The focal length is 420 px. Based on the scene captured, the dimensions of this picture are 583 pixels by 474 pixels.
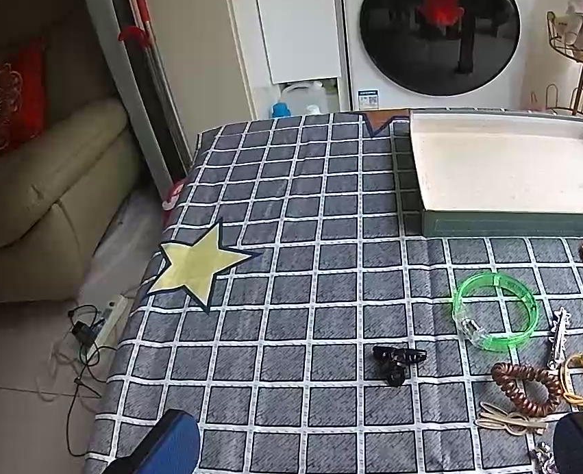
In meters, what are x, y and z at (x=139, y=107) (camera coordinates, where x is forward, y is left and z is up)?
(1.160, 0.459, 0.385)

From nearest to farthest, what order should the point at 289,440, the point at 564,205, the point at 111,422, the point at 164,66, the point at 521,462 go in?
the point at 521,462 < the point at 289,440 < the point at 111,422 < the point at 564,205 < the point at 164,66

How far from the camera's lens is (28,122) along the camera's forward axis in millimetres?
1183

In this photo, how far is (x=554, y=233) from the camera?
0.377 meters

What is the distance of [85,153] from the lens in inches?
40.11

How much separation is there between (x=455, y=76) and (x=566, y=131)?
32.83 inches

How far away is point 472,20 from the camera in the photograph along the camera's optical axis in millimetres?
1088

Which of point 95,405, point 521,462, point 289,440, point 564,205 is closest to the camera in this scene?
point 521,462

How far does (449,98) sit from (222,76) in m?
0.743

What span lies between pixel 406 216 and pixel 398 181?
0.064m

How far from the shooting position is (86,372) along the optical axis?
1040 millimetres

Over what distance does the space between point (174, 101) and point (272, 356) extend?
98.8 cm

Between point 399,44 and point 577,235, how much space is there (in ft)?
3.369

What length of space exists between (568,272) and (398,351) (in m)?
0.197

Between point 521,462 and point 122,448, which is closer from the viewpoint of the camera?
point 521,462

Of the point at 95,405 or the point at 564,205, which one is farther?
the point at 95,405

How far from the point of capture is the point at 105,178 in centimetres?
113.1

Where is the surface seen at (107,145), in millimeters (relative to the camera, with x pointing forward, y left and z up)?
(1125, 536, 271)

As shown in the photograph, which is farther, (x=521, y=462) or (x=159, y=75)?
(x=159, y=75)

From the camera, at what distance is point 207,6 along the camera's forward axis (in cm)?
93.9

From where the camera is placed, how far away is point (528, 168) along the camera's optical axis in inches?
18.15

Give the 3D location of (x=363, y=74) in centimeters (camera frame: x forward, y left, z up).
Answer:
(131.7, -21.7, 54.3)

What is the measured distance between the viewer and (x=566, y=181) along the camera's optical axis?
433mm
